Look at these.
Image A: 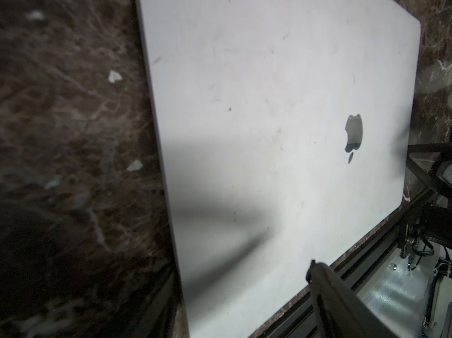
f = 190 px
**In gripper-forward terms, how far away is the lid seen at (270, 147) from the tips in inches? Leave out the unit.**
1.5

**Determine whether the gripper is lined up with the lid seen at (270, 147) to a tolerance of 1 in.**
no

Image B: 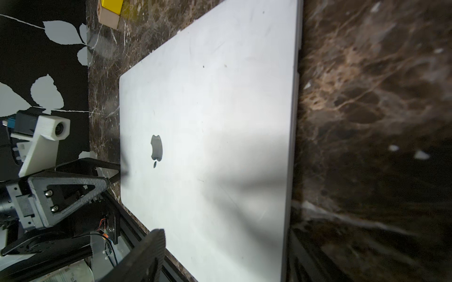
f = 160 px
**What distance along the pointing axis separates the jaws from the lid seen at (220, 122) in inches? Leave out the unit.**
2.1

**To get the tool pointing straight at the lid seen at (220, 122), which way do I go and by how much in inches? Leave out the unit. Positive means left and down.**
+0.1, -1.9

